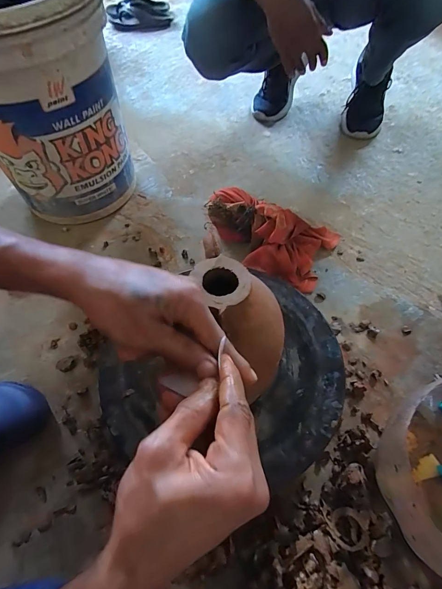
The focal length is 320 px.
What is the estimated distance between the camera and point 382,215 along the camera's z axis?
0.736m

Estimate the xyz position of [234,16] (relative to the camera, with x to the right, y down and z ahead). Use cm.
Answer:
(2.4, -51.6, 63.2)

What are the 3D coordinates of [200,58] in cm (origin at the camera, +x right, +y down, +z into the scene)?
(-4.2, -46.6, 66.6)

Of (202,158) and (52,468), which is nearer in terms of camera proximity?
(52,468)

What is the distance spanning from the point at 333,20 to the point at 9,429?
3.271ft

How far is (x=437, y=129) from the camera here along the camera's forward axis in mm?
910

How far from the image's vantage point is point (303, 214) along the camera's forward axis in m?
0.743

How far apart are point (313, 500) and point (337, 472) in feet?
0.174

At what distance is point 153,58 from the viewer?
1139mm

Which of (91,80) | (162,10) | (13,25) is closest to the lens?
(13,25)

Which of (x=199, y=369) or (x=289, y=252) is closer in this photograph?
(x=199, y=369)

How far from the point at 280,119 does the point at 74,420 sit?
911 mm

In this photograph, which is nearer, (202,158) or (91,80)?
(91,80)

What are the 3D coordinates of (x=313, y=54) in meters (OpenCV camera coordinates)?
(0.160, -0.415, 0.589)

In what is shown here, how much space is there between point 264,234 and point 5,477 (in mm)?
577

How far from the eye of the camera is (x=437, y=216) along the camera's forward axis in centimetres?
73.1

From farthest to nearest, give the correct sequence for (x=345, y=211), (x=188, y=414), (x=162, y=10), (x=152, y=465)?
(x=162, y=10) → (x=345, y=211) → (x=188, y=414) → (x=152, y=465)

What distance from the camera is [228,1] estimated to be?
62.0cm

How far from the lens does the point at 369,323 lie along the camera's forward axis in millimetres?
584

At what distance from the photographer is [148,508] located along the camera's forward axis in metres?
0.177

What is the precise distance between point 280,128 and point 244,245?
0.434 metres

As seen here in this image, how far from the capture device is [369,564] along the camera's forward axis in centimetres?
38.3

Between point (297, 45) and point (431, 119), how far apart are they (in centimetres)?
57.6
